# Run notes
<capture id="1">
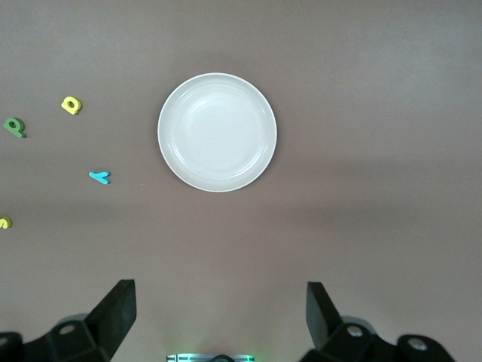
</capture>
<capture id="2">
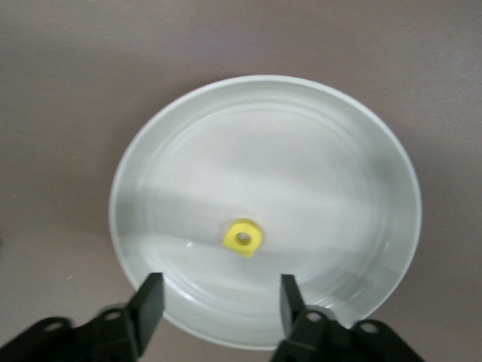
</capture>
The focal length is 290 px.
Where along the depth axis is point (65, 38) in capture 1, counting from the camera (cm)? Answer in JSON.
{"estimate_cm": 46.0}
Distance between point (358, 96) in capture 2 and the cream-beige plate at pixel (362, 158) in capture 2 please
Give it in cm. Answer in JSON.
{"estimate_cm": 3.9}
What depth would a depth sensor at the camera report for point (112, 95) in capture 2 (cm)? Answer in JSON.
{"estimate_cm": 18.7}
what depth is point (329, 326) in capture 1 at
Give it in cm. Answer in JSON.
{"estimate_cm": 11.3}
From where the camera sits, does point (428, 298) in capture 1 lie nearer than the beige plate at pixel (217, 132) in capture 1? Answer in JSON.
{"estimate": false}
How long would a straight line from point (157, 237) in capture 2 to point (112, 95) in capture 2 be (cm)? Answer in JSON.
{"estimate_cm": 10.2}
